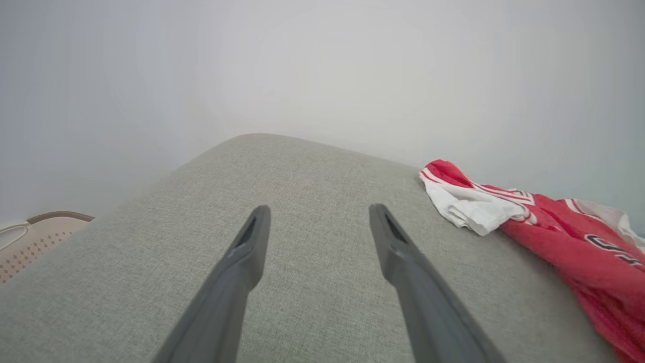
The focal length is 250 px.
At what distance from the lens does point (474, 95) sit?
0.494m

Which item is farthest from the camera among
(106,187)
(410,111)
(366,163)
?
(106,187)

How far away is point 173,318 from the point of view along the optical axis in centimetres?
18.6

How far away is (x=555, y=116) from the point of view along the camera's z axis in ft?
1.560

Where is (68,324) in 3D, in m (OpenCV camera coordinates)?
(-0.191, 0.112, 0.176)

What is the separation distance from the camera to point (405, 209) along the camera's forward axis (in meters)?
0.316

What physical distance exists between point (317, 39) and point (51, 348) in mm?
575

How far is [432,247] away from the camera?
263 mm

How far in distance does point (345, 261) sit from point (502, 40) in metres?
0.497

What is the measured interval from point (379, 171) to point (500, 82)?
12.51 inches

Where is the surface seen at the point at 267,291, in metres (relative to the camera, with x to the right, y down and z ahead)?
(-0.044, 0.097, 0.209)

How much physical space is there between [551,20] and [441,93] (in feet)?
0.694

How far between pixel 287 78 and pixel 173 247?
45.8 centimetres

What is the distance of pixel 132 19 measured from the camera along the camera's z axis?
578 millimetres

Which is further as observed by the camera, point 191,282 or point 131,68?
point 131,68

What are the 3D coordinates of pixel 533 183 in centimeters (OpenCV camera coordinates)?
(48.1, 1.5, 54.4)

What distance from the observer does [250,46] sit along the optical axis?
0.567 m

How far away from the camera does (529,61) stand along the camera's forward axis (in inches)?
17.49

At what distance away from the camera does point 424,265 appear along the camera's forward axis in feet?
0.235

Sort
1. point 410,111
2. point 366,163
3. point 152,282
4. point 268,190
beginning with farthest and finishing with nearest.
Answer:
point 410,111
point 366,163
point 268,190
point 152,282

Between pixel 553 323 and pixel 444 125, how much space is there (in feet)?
1.363

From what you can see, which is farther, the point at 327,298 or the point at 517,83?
the point at 517,83

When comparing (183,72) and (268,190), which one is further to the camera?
(183,72)
